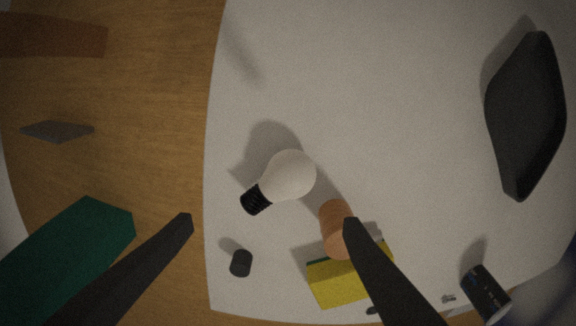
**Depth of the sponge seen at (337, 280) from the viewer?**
22.7 cm

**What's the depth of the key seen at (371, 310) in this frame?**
30.4 cm

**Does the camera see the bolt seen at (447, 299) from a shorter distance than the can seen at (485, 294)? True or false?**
false

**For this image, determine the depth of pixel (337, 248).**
18.7 cm

